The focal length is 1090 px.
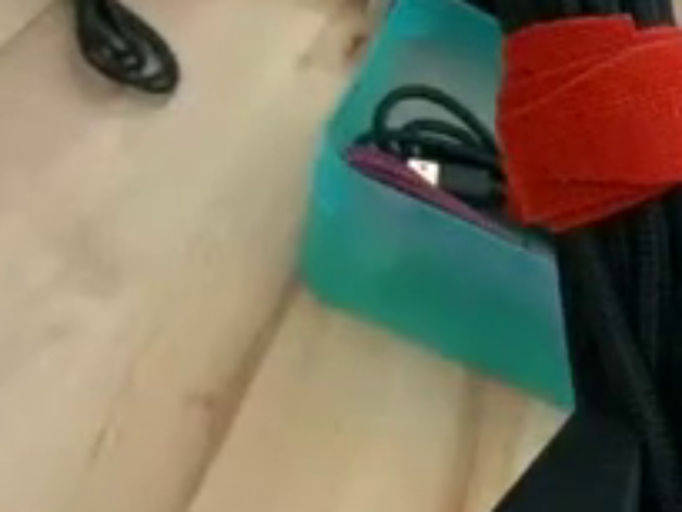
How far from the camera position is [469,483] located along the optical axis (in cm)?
36.6

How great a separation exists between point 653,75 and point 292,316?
12.02 inches

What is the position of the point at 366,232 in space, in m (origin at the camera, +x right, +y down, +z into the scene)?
(0.010, -0.008, 0.370)

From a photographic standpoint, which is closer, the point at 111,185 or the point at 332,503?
the point at 332,503

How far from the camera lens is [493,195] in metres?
0.438

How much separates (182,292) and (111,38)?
12.5cm

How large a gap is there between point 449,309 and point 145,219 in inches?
4.37

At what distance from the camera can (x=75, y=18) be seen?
462 millimetres

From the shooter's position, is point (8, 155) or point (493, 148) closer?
point (8, 155)

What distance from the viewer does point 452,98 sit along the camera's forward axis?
0.459 metres

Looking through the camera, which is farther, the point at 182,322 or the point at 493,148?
the point at 493,148

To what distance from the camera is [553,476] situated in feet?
0.270

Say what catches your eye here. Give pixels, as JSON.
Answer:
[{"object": "red tie", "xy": [610, 118]}, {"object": "purple-magenta cable", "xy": [409, 168]}]

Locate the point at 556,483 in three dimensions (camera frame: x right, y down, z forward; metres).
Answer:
(0.016, 0.017, 0.081)

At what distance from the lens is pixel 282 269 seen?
0.406 metres

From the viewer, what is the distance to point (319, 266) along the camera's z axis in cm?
39.1

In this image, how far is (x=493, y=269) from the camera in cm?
36.3

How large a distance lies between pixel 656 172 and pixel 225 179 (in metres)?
0.345
